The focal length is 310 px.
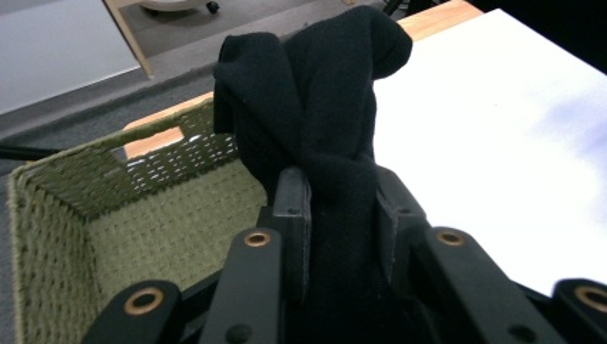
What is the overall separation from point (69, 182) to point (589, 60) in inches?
34.53

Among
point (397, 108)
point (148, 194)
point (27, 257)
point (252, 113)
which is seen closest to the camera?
point (252, 113)

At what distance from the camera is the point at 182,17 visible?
1715mm

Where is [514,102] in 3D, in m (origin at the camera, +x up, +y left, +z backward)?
(0.118, -0.358, -0.523)

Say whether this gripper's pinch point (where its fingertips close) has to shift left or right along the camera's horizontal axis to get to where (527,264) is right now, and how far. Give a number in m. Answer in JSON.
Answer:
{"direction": "right", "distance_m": 0.266}

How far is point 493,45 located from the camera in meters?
0.604

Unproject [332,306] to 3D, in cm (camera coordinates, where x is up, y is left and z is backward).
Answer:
(-3.9, -0.8, -9.0)

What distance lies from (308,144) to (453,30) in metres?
0.670

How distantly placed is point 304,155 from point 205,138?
33.9 cm

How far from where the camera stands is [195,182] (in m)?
0.440

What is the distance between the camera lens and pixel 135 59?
1.375m

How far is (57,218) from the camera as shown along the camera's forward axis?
35.2cm

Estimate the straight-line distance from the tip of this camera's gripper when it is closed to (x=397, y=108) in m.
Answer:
0.447

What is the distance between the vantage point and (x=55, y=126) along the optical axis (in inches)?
51.77

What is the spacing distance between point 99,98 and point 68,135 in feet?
0.719

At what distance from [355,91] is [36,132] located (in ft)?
5.440

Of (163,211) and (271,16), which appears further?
(271,16)

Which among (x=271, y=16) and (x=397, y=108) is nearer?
(x=397, y=108)

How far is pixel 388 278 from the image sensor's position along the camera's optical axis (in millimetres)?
82

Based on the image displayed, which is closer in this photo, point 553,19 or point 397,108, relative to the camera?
point 397,108

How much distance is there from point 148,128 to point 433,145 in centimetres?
39.7

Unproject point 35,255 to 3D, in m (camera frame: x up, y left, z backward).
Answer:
(-0.079, 0.254, -0.292)

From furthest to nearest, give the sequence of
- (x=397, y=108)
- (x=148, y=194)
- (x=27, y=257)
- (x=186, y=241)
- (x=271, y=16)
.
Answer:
(x=271, y=16) → (x=397, y=108) → (x=148, y=194) → (x=186, y=241) → (x=27, y=257)

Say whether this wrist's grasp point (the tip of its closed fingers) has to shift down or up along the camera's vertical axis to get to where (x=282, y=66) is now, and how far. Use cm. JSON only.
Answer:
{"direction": "up", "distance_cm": 4.7}

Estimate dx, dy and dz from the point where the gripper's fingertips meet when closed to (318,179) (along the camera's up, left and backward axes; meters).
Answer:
(0.005, 0.005, 0.017)

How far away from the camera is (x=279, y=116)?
10.9 centimetres

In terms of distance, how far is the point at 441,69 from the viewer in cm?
56.9
